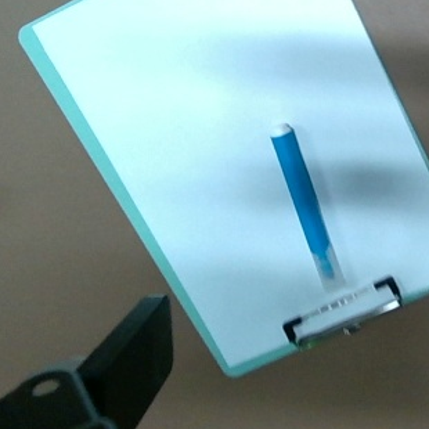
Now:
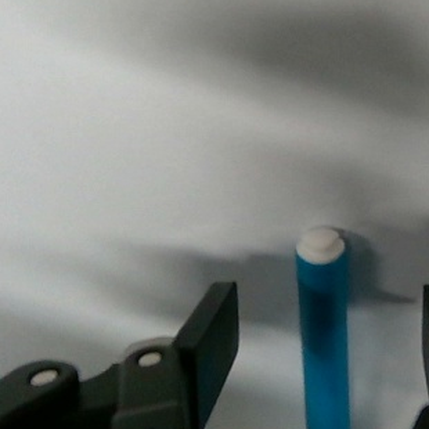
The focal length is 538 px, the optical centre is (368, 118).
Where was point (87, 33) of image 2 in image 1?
[162, 65]
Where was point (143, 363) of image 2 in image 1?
on the gripper
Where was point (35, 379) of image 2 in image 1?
on the gripper
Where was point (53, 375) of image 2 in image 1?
on the gripper
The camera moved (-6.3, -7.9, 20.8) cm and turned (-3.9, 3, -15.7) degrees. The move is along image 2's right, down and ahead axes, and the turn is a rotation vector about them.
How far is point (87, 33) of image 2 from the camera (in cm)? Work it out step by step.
Same point in image 1: (162, 65)
Lens distortion: small
Corrected for the turn = (162, 65) rotated by (3.9, -3, 15.7) degrees = (155, -33)
Parallax in x = 155 - 87 = 68 px
Pixels from centre = 155 - 368 = -213 px
Depth = (focal length * move right - pixels from centre * move ahead) / parallax = (538 * (-6.3) - (-213) * 20.8) / 68 = (-3389.4 - (-4430.4)) / 68 = 1041 / 68 = 15.3 cm
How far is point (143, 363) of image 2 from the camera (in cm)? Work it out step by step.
Same point in image 1: it moves with the camera, so can't triangulate
Depth by eye ≈ 11.1 cm
